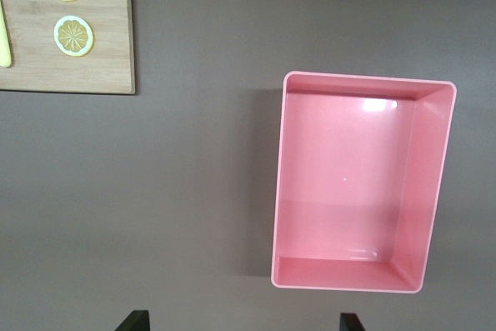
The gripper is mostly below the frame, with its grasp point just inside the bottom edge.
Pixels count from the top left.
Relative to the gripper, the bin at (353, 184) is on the right.
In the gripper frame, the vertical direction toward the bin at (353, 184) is up.
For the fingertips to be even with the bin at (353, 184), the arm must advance 41 centimetres.
